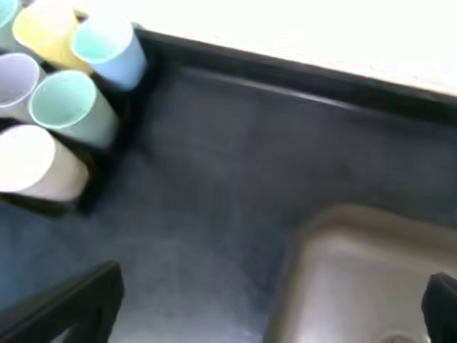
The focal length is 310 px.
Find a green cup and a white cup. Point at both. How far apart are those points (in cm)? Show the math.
Green cup: pixel (69, 108), depth ≈ 37.6 cm
White cup: pixel (31, 168), depth ≈ 33.2 cm
Offset in the image plane ≈ 7.5 cm
Depth offset = 37.6 − 33.2 = 4.4 cm
Straight-line distance = √(offset in the image plane² + depth offset²) = √(7.5² + 4.4²) = 8.7 cm
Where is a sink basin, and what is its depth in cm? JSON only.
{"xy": [370, 253], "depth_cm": 37.3}
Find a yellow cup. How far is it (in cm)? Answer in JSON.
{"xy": [47, 20], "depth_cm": 41.3}
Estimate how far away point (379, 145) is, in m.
0.42
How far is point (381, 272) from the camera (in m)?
0.36
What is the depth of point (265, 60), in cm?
41.7
